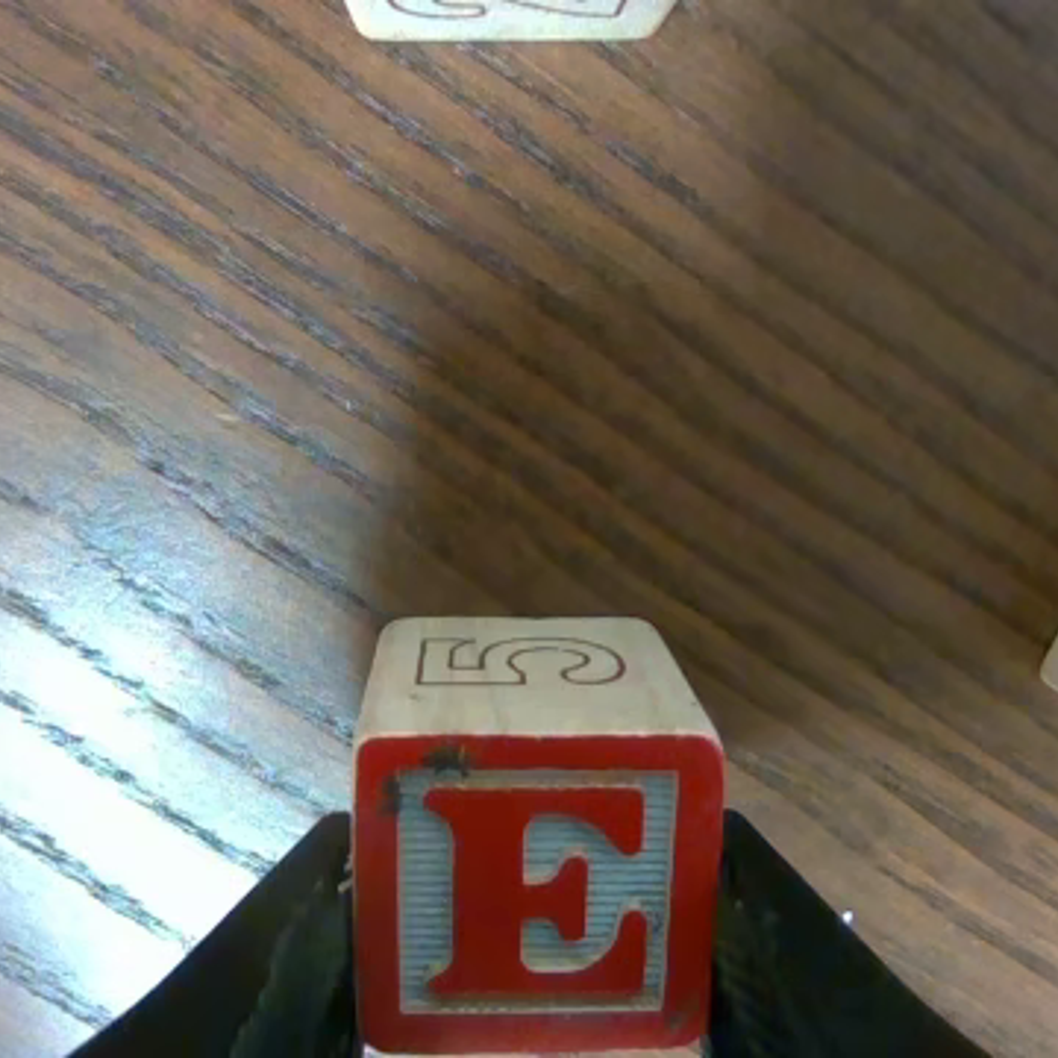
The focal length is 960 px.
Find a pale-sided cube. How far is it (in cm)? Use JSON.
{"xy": [533, 736], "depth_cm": 7.6}
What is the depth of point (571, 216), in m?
0.096
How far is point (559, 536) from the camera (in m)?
0.103
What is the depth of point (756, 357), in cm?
10.0
